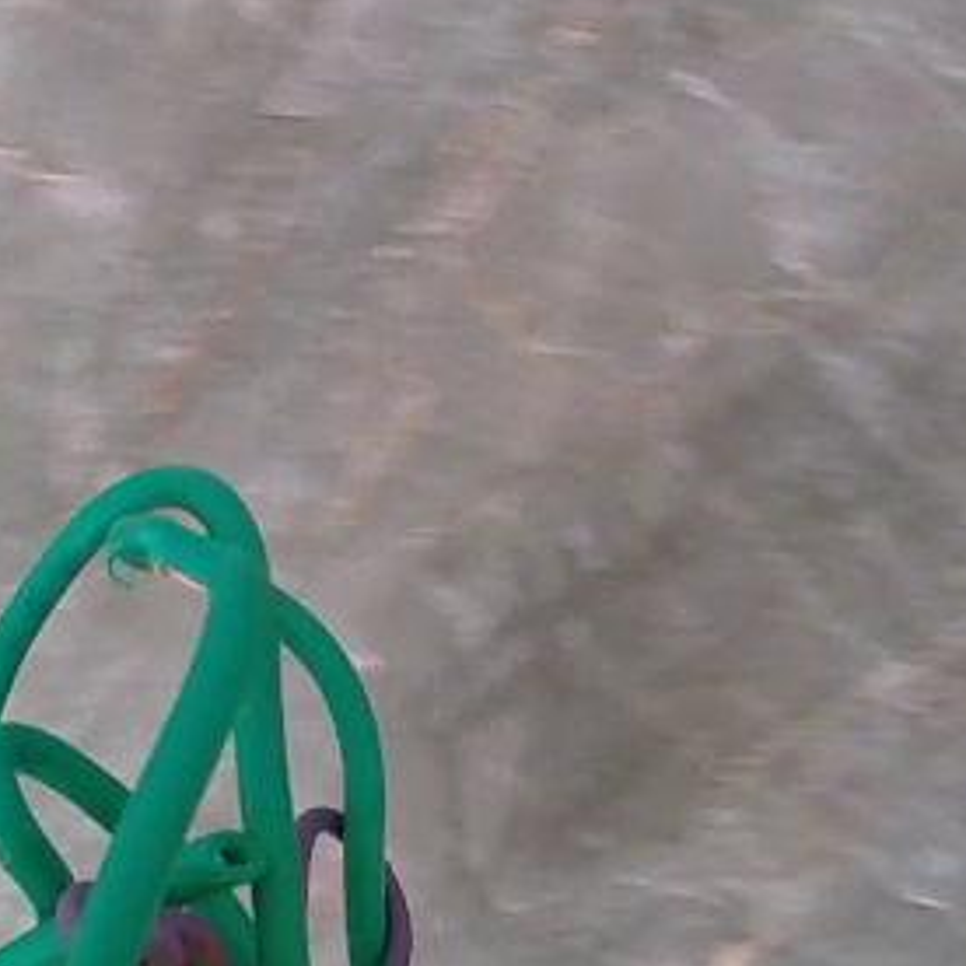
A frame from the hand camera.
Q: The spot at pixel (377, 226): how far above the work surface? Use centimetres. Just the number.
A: 0.0
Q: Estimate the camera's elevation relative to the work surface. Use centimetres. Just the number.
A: 14.8
